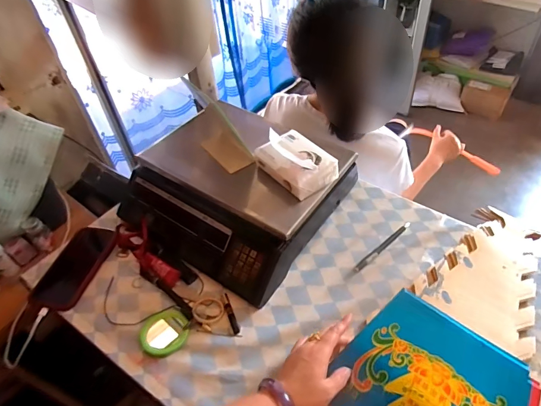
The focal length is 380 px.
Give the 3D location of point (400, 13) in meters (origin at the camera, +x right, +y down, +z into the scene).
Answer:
(0.774, -1.121, 2.121)

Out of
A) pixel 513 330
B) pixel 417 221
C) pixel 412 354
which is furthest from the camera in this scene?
pixel 417 221

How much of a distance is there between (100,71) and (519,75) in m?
2.489

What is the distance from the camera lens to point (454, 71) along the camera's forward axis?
8.211ft

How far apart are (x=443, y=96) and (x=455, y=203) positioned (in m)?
0.994

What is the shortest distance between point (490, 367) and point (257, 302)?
12.95 inches

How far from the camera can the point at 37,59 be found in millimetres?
1221

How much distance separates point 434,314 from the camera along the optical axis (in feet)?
1.627

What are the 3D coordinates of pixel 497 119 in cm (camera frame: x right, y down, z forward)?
(157.4, -58.0, 244.8)

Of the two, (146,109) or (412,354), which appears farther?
(146,109)

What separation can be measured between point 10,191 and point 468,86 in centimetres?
266.8

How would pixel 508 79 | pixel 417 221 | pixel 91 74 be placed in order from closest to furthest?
pixel 417 221
pixel 91 74
pixel 508 79

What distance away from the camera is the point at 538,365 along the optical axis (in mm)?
512

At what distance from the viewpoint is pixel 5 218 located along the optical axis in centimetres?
83.2

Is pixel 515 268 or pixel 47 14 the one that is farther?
pixel 47 14

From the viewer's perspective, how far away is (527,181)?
1968mm

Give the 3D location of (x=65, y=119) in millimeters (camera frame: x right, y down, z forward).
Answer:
(-686, -285, 1339)

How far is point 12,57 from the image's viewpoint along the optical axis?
1166mm

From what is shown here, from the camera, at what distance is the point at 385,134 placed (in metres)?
0.881

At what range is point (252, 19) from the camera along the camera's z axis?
212.3cm

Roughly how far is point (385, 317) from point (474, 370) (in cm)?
12.1

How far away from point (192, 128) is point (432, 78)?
2.259 m

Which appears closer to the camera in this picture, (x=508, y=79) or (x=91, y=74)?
(x=91, y=74)
